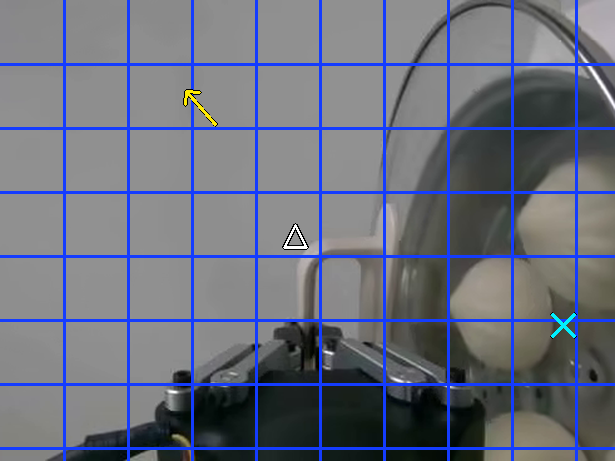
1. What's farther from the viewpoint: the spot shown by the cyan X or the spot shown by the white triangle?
the spot shown by the white triangle
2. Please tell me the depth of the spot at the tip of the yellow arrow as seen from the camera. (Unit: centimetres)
50.8 cm
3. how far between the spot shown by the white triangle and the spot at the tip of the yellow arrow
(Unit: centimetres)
22.9 cm
